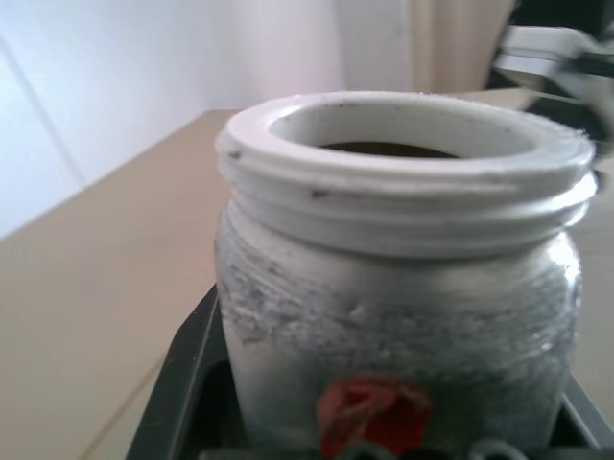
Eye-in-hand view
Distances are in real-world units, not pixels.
How far does the spot at 67,143 sit from the spot at 436,101?
Answer: 68.1 cm.
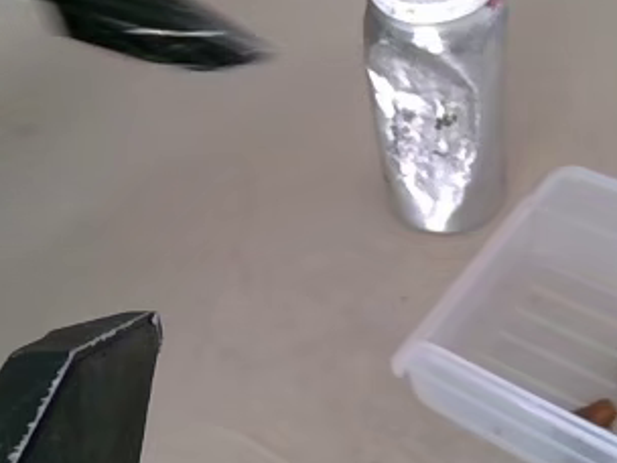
How far does the spot at 317,415 sit from the spot at 175,429?
Answer: 5.2 cm.
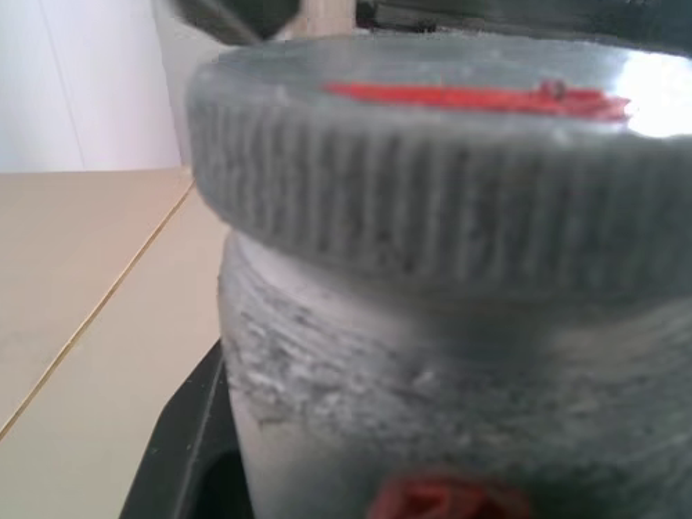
How far does the spot at 50,390 sit from the spot at 93,321?
Answer: 8.1 cm.
